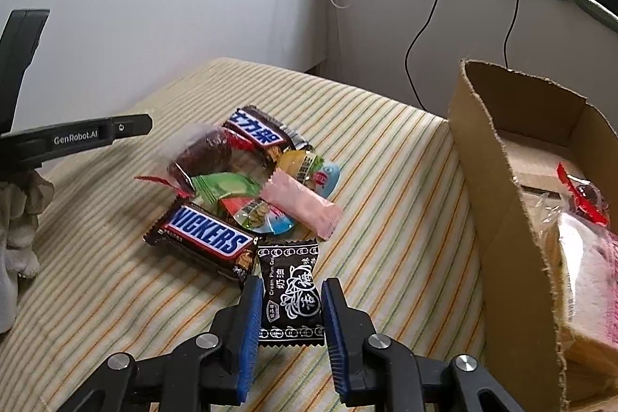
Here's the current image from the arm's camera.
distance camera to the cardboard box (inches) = 5
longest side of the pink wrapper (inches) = 2
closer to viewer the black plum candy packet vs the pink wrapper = black plum candy packet
